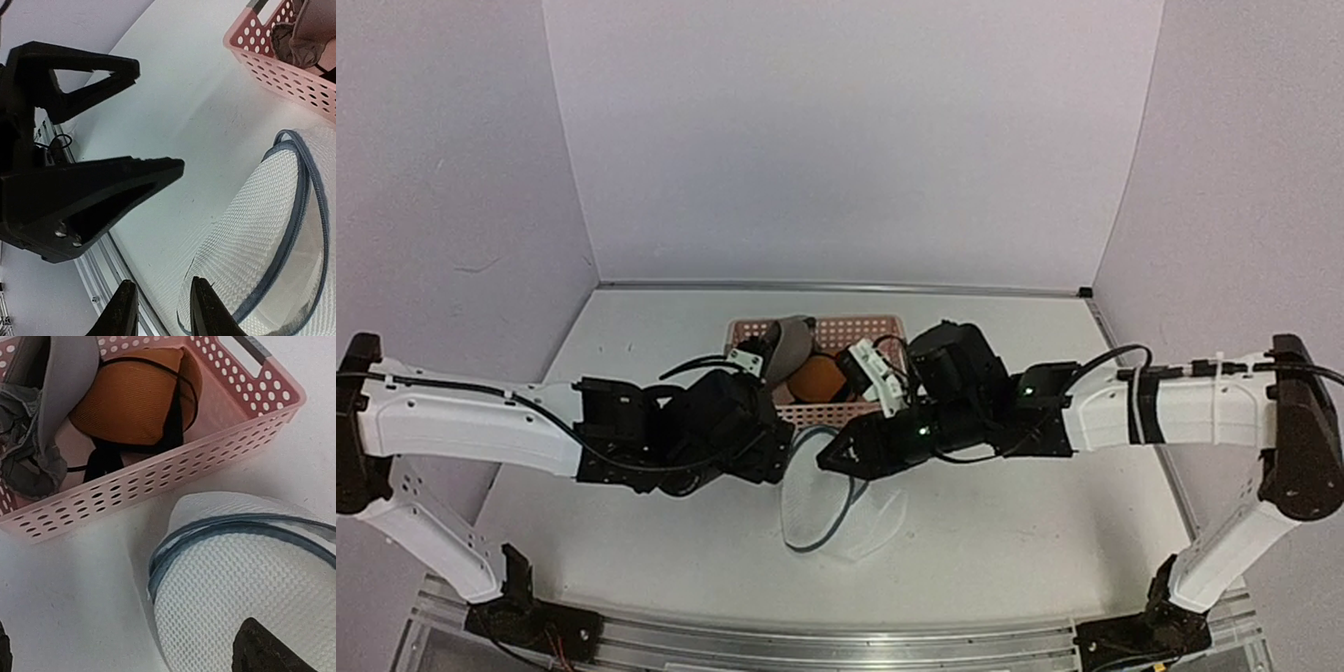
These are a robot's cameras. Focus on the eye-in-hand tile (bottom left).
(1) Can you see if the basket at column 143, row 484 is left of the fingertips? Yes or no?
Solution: No.
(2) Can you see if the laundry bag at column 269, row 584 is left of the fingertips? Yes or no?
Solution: No.
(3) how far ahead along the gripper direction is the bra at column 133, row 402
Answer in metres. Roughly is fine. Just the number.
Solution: 0.22
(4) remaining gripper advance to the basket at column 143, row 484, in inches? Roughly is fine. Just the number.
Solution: 6
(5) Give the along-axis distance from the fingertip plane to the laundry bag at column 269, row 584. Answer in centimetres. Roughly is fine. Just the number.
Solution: 6
